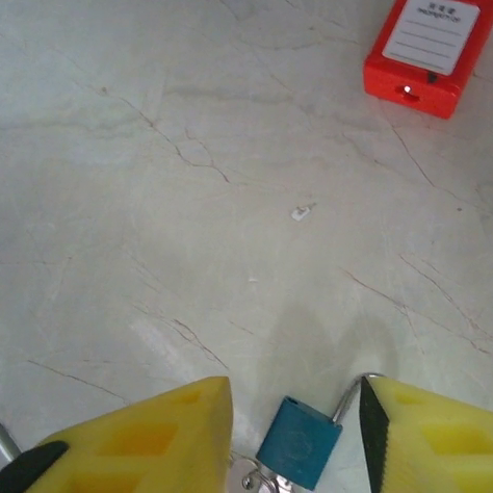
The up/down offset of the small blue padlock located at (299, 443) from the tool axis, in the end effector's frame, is 5.7 centimetres down.
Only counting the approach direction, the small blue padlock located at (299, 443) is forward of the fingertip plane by 3.3 centimetres.
